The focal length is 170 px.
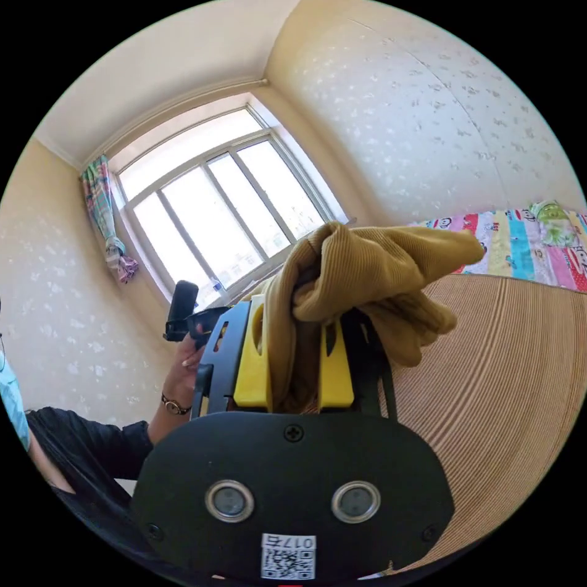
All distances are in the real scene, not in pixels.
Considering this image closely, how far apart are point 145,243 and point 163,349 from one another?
86.4cm

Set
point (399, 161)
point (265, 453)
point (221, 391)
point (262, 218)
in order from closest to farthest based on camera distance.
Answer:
point (265, 453) → point (221, 391) → point (399, 161) → point (262, 218)

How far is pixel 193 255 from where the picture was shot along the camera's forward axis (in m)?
1.28

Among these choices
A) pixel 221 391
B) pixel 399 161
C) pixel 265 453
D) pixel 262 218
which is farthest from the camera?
pixel 262 218

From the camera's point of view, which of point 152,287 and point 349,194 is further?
point 349,194

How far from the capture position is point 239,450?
3.7 centimetres

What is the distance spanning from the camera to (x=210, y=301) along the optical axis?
1346 mm

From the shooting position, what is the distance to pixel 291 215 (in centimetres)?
158.4

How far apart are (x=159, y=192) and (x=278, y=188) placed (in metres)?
1.11

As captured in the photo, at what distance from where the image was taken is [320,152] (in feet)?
4.50

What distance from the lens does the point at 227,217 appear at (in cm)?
137.1

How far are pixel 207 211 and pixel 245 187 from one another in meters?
0.42

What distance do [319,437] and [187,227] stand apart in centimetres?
161.4

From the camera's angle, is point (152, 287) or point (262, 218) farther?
point (262, 218)

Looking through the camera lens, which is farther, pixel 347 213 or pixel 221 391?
pixel 347 213

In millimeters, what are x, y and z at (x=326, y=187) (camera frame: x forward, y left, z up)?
(1471, -312, 1019)

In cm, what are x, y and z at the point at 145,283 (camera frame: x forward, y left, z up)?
(103.5, 112.4, 9.0)

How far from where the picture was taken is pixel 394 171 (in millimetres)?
1062

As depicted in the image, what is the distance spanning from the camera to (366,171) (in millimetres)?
1271

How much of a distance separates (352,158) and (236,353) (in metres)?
1.86

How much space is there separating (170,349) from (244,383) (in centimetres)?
145.3

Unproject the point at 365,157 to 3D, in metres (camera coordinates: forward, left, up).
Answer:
(1.173, -0.631, 1.203)

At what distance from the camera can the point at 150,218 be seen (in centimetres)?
109.6
